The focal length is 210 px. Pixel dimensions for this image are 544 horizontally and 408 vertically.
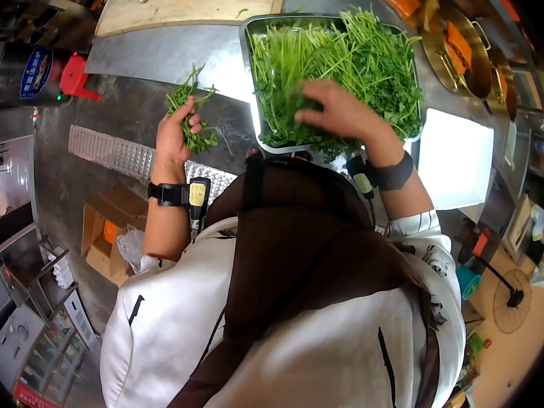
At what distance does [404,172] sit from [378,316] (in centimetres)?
20.3

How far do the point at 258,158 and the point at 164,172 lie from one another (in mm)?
224

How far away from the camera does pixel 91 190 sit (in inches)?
45.67

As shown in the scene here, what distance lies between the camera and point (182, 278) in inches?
5.74

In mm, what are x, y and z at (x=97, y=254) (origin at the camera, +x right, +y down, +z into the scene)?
(-1301, 395, 1136)

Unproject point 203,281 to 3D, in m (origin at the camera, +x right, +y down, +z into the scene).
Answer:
(-0.052, 0.060, 0.147)

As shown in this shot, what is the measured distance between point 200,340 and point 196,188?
24.6 cm

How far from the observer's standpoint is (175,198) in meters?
0.311

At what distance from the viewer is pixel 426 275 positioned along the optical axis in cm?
18.7

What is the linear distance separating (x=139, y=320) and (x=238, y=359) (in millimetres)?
91

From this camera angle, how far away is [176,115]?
0.977ft

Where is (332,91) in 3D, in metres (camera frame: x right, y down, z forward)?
(0.087, -0.157, 0.256)

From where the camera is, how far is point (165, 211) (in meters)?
0.308

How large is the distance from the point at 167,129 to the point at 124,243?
0.954m

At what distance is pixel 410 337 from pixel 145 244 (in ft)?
1.249

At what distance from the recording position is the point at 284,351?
0.382 feet

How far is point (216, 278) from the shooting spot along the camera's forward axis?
150 mm

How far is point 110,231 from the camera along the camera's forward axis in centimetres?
119.8
